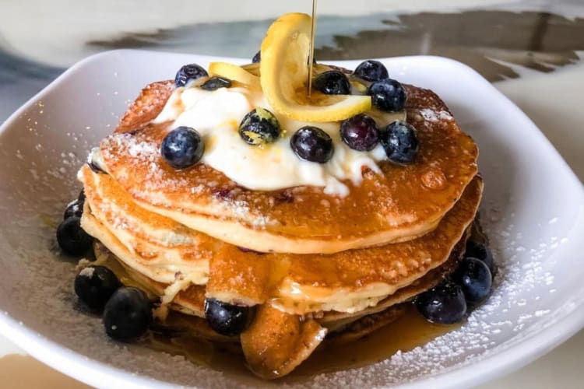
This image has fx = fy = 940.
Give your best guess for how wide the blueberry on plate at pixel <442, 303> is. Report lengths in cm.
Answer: I'd put it at 1.6 cm.
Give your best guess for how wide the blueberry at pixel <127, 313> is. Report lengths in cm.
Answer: I'd put it at 1.5 cm.
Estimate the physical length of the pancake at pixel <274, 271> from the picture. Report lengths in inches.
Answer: I'd guess 4.3 in.
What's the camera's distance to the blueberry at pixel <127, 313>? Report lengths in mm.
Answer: Close to 289 mm.
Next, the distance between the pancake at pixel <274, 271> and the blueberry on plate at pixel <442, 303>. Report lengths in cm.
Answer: The distance is about 6.0 cm.
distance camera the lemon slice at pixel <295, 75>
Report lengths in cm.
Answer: It's 30.9 cm away.
